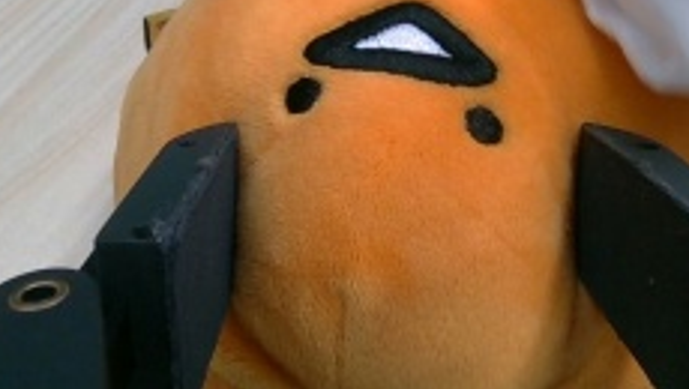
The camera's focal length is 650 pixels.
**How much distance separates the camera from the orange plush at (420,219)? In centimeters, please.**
8.7 cm.

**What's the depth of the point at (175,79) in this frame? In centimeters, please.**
10.7 cm.

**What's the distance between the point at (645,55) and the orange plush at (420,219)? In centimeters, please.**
4.8 cm.

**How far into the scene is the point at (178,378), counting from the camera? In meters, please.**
0.071 m.

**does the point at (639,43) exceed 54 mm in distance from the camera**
Yes.

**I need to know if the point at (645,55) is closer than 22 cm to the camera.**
Yes.

